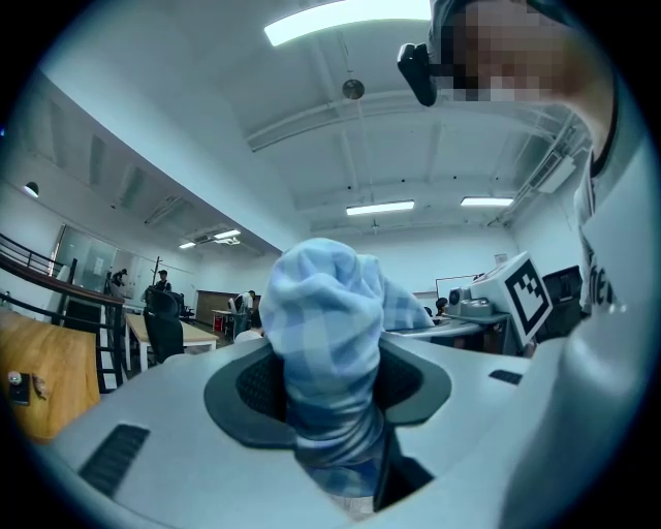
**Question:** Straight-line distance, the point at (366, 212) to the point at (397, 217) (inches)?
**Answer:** about 51.1 in

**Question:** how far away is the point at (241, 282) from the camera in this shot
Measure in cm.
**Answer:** about 451.2 cm

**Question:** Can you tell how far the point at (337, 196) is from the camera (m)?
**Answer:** about 2.948 m

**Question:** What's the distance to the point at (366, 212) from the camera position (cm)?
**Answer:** about 253.3 cm

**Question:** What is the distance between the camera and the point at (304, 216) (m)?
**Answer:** about 3.546 m

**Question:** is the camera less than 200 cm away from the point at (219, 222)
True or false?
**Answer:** false

